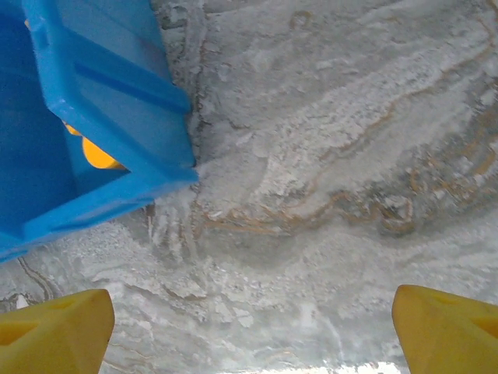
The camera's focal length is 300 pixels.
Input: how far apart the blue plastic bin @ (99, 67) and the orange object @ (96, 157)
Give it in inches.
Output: Approx. 3.6 inches.
